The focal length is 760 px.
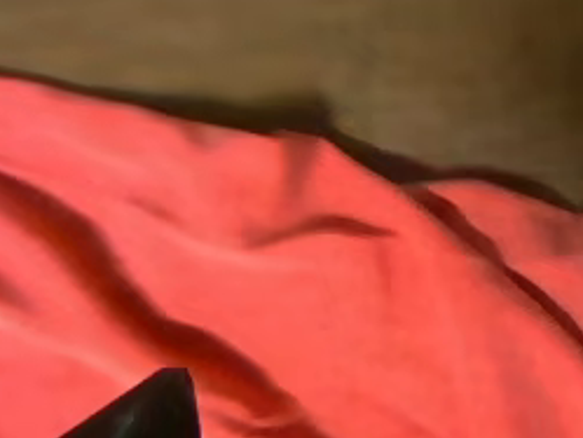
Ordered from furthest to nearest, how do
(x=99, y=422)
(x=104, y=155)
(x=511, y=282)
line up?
(x=104, y=155) → (x=511, y=282) → (x=99, y=422)

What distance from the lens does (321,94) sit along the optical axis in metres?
0.236

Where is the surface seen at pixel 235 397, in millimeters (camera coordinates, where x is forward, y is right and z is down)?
(236, -15, 51)

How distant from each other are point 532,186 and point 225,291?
0.097 meters

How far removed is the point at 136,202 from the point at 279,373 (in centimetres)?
7.0

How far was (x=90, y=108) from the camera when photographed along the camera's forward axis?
25.7cm

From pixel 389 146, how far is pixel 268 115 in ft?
0.131

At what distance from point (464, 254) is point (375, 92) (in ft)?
0.187

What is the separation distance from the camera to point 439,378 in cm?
21.7

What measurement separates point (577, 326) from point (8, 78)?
0.649 feet

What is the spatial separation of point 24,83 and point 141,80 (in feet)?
0.132

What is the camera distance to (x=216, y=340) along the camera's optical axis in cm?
24.0

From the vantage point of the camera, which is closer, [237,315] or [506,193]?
[506,193]

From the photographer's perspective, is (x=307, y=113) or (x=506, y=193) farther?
(x=307, y=113)

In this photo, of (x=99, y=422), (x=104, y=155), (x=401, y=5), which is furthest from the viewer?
(x=104, y=155)

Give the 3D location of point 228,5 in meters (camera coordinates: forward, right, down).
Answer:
(0.249, -0.020, -0.069)

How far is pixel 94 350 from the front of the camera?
0.829 ft

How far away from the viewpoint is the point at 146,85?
25.6cm

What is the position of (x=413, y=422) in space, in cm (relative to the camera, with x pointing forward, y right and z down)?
(21.9, 3.5, 5.8)

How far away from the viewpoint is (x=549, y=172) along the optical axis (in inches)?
8.29

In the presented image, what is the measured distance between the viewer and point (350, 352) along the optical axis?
0.226 metres

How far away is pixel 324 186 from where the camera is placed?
230 mm

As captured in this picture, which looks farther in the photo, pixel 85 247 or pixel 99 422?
pixel 85 247
